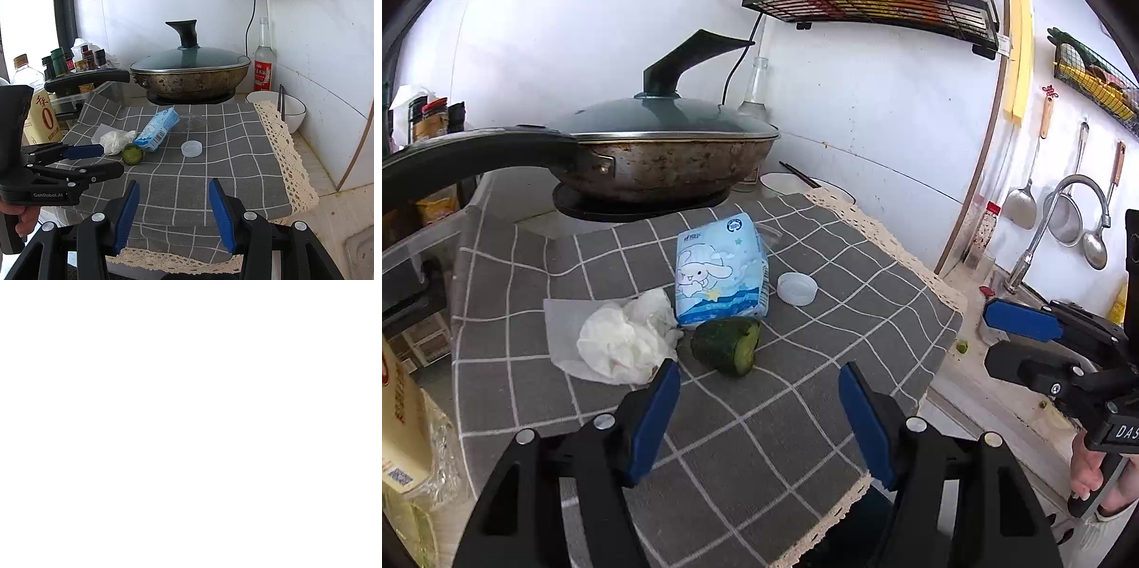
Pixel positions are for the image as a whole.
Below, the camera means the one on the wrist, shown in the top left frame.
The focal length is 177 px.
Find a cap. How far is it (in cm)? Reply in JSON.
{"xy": [191, 149], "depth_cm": 26.3}
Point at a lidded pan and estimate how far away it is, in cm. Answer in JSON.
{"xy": [188, 77], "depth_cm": 31.4}
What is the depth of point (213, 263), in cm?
18.5
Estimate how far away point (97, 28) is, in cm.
54.4
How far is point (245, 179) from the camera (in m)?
0.185
